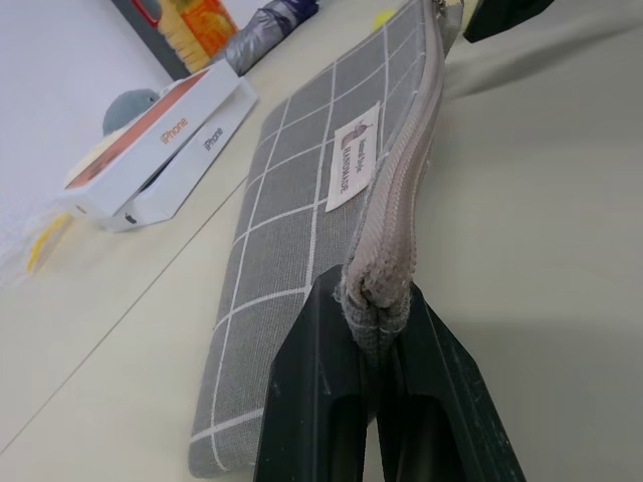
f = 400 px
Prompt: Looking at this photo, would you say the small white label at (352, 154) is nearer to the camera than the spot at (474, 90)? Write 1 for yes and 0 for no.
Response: 1

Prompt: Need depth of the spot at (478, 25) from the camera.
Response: 17.8 centimeters

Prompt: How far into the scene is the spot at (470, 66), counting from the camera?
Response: 21.3 centimeters

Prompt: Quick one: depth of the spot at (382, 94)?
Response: 16.7 centimeters

